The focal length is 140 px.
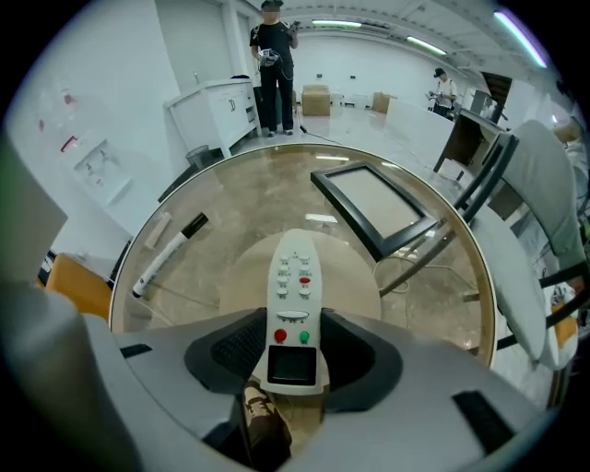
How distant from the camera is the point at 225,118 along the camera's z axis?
955 mm

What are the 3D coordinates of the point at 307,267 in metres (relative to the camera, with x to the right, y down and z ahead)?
(0.010, 0.021, 0.109)

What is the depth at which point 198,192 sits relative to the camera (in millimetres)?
269

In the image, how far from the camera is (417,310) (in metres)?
0.45

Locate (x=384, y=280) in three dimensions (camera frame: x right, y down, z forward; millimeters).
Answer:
(397, 174, 544)

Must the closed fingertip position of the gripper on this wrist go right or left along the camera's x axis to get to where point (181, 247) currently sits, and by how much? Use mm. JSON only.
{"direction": "left", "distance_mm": 142}

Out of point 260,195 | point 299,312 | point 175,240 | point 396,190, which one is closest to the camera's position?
point 299,312

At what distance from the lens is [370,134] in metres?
1.59

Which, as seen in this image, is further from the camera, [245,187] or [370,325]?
[245,187]

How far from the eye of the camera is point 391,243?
123 millimetres

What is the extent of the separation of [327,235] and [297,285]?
0.36 m

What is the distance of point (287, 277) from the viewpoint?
0.350ft

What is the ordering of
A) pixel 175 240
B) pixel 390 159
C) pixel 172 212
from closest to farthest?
pixel 175 240, pixel 172 212, pixel 390 159

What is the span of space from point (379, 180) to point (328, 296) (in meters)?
0.31

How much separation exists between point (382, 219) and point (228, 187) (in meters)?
0.32

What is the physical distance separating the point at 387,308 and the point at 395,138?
2.40m

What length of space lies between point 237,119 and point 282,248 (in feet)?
5.69

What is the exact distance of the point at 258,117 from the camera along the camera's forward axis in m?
1.51

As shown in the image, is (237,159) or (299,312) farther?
(237,159)

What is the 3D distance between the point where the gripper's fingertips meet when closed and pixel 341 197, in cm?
13.7

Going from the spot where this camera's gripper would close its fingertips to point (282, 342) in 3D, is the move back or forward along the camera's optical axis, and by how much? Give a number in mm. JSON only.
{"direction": "back", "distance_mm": 19}

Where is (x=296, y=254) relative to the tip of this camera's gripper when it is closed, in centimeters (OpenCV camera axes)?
(0.8, -4.2, 0.8)

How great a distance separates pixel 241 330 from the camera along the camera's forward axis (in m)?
0.07

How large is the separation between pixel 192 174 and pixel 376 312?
1865 mm

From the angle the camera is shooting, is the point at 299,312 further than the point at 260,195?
No

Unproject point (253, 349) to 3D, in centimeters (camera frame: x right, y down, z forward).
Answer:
(-2.7, 7.0, 7.4)

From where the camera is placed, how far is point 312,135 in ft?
5.04
